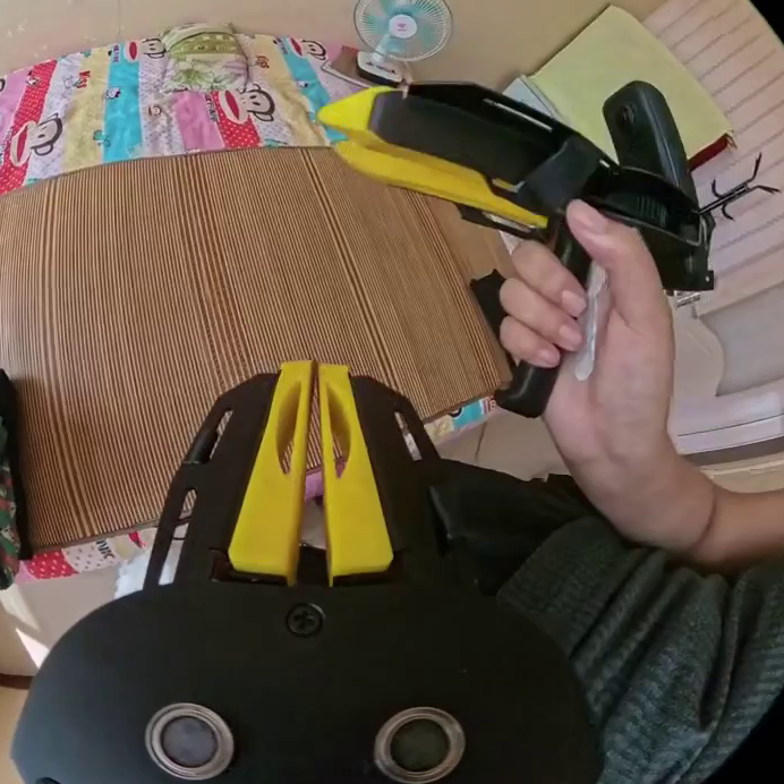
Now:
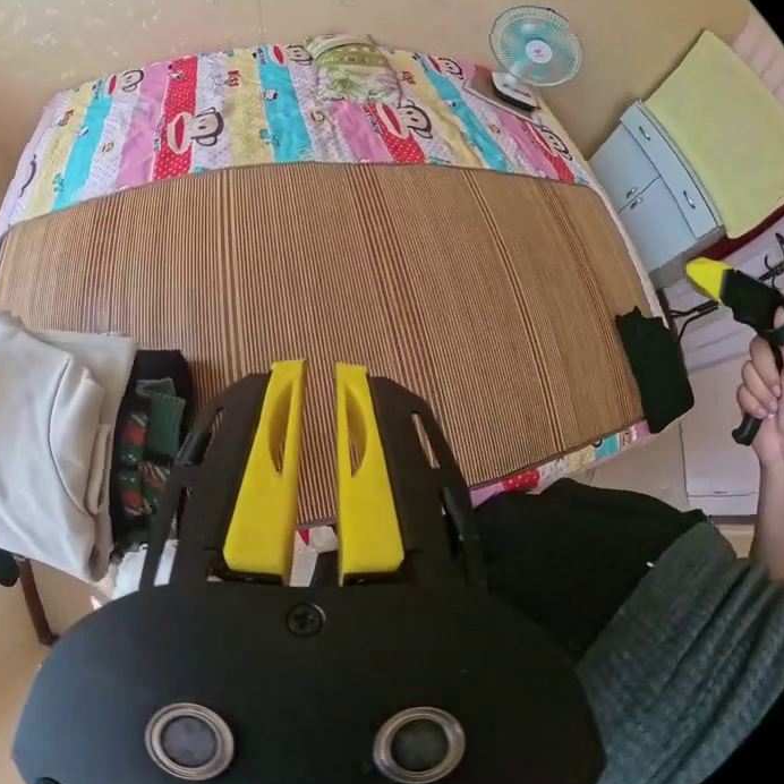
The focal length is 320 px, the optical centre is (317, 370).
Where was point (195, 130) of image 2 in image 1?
[35, 140]
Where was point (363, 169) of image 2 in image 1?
[189, 160]
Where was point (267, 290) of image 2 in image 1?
[83, 296]
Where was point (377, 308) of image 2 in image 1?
[191, 301]
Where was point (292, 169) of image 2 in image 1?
[118, 169]
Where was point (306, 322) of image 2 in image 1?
[118, 324]
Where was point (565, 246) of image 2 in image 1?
[413, 216]
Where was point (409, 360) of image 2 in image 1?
[225, 350]
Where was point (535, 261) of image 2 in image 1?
[374, 233]
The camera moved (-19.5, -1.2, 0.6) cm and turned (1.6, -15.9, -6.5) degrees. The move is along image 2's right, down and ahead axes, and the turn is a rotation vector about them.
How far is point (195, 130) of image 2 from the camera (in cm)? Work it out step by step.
Same point in image 1: (35, 140)
Lens distortion: too large to triangulate
Depth ≈ 76.7 cm
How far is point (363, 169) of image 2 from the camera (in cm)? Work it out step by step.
Same point in image 1: (189, 160)
Lens distortion: too large to triangulate
Depth ≈ 77.1 cm
